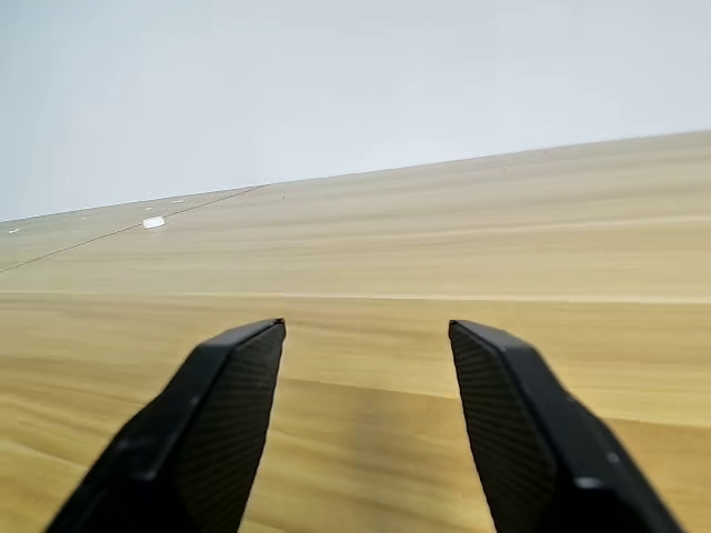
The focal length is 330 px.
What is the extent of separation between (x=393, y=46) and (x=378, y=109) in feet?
0.288

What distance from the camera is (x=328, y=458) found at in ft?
0.410

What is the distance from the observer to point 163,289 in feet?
0.955

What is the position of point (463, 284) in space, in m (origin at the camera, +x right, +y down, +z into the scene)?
(0.068, -0.001, 0.217)

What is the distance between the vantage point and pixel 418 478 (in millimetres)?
113

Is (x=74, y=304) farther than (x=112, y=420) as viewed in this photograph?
Yes

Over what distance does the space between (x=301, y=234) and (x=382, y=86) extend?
0.334 meters

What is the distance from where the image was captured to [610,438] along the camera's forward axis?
56mm

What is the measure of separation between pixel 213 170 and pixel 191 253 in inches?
15.15

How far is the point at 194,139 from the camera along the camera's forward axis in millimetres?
663

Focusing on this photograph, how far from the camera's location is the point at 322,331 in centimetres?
19.7

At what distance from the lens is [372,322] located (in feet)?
0.646

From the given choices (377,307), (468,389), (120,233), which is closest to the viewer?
(468,389)

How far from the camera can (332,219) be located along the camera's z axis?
40.5 cm

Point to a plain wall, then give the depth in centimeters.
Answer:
[332, 77], 55.7 centimeters

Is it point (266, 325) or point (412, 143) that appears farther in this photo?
point (412, 143)

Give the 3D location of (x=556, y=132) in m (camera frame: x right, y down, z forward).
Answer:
(0.294, -0.231, 0.503)

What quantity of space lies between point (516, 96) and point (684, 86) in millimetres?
215
